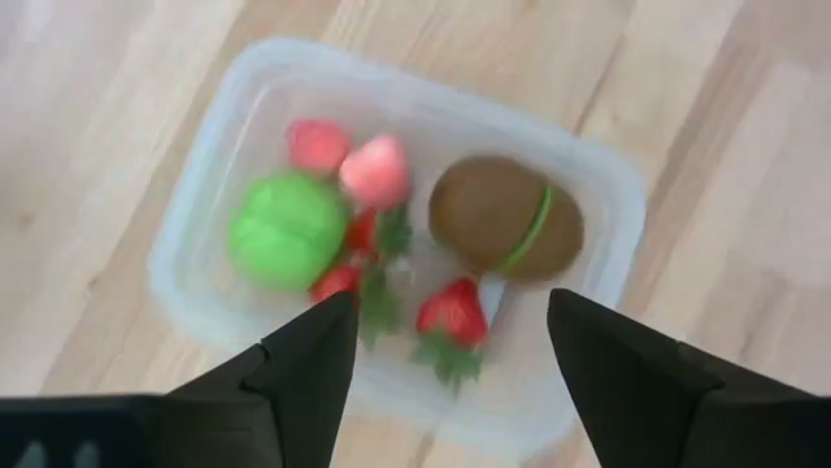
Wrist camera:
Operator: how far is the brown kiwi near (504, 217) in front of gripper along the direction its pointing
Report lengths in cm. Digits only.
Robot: 5.5
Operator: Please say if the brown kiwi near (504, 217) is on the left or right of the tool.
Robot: right
